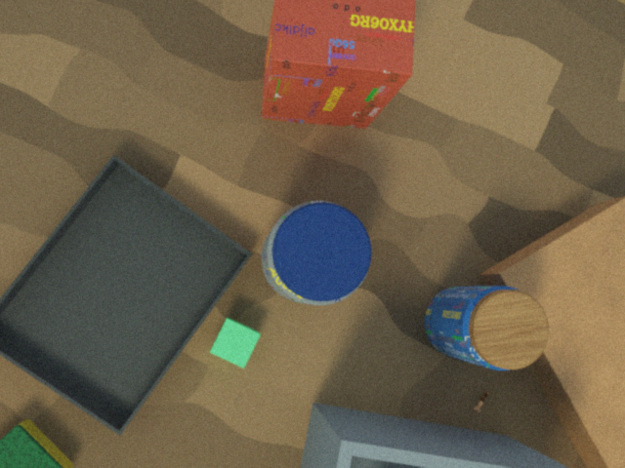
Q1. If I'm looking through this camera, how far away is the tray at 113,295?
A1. approx. 65.0cm

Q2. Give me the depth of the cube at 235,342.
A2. approx. 62.9cm

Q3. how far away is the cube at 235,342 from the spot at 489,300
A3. approx. 23.0cm

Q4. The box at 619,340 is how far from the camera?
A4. approx. 65.3cm

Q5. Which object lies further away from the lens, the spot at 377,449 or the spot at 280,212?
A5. the spot at 280,212

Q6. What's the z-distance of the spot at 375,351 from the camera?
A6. approx. 67.8cm

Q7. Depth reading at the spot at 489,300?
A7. approx. 55.4cm

